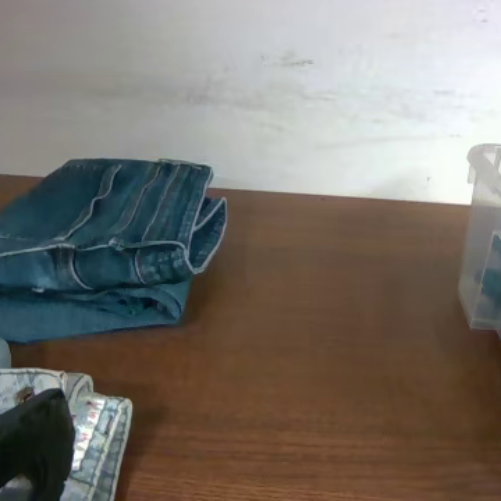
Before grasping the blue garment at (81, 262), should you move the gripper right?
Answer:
No.
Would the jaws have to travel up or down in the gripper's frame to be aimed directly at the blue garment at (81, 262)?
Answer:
Down.
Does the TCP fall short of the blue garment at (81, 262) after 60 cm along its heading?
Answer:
No.
